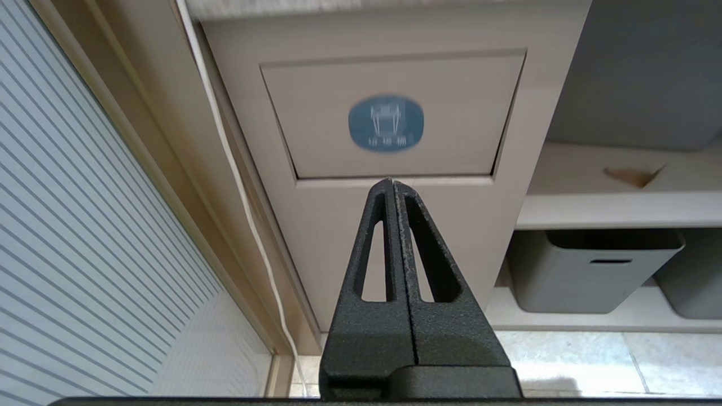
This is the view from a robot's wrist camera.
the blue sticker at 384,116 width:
9.8 cm.
